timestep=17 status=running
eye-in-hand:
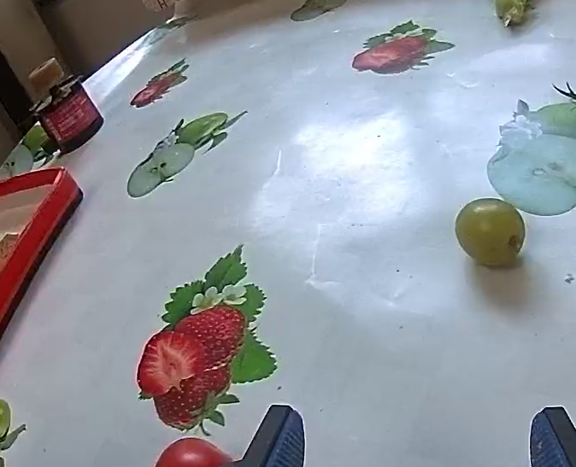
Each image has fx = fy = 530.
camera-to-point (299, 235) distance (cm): 25.6
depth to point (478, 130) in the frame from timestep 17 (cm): 25.9
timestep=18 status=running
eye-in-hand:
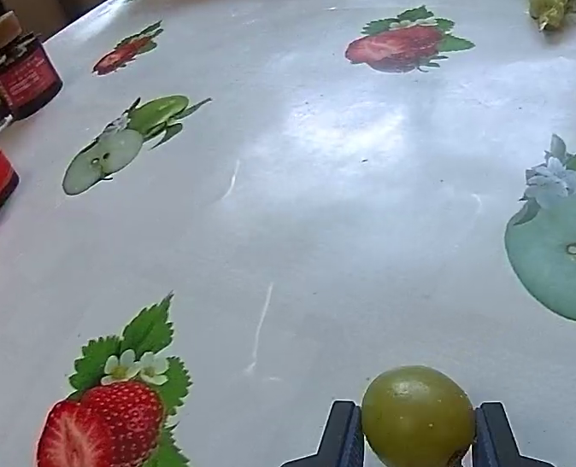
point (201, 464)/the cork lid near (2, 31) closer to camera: point (201, 464)
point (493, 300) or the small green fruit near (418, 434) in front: small green fruit near (418, 434)
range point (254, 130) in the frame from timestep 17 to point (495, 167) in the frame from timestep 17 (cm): 17.4
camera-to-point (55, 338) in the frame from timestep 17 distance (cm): 28.8
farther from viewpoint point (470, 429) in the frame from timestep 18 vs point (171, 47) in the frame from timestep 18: point (171, 47) in the frame from timestep 18
